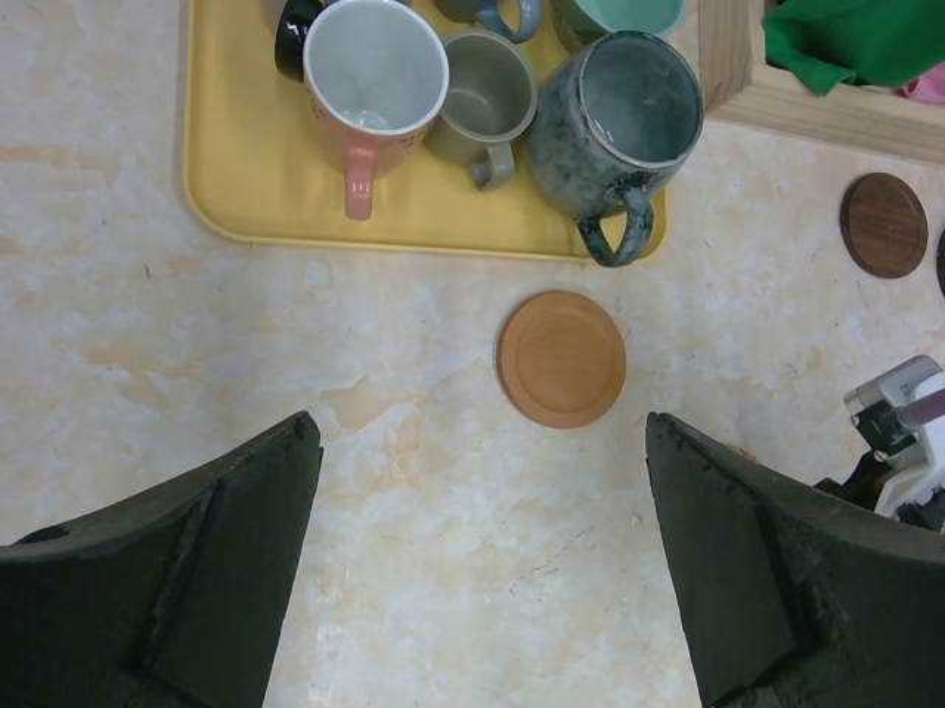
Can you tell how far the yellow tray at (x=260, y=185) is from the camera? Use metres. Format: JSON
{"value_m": 0.334}

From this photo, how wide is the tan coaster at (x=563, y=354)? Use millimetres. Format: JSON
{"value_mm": 90}

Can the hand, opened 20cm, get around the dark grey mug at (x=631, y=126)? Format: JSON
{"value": true}

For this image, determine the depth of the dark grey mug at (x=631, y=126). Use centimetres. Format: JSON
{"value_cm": 37.2}

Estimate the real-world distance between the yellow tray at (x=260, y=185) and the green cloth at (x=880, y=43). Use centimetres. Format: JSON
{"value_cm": 41.2}

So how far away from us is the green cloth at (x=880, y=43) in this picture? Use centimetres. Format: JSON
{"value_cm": 38.0}

